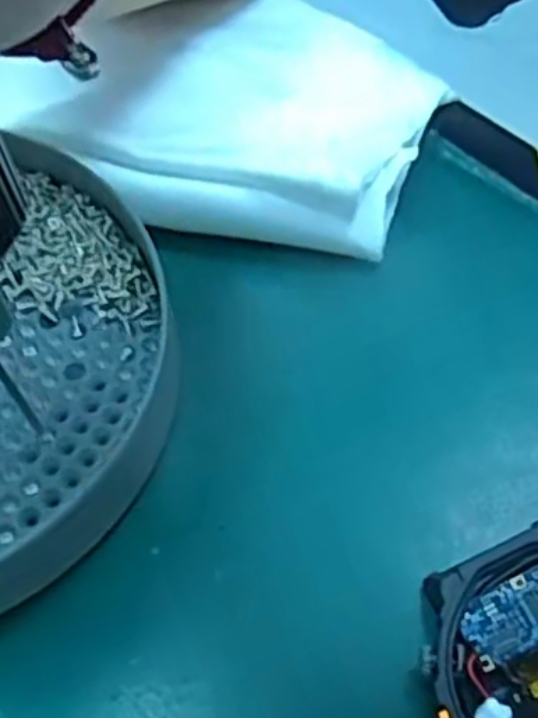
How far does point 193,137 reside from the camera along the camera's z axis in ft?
0.675

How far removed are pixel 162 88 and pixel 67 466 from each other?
0.342 ft

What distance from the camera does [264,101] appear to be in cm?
21.9

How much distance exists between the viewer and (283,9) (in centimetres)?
25.0

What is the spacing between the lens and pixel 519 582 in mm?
142

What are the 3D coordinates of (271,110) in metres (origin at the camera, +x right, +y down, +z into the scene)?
(0.002, -0.060, 0.216)

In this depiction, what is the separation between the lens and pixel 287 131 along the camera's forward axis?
209 millimetres

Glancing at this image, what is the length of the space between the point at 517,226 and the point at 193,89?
0.287 ft

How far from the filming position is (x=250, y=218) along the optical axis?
0.198m

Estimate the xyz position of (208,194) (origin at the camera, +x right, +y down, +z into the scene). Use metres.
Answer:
(-0.012, -0.036, 0.198)

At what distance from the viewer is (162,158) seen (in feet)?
0.656

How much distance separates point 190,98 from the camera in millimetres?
218

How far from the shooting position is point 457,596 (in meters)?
0.140

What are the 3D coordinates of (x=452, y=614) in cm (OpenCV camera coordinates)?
(3.2, 4.5, 13.9)

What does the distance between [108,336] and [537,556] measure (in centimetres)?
9.7
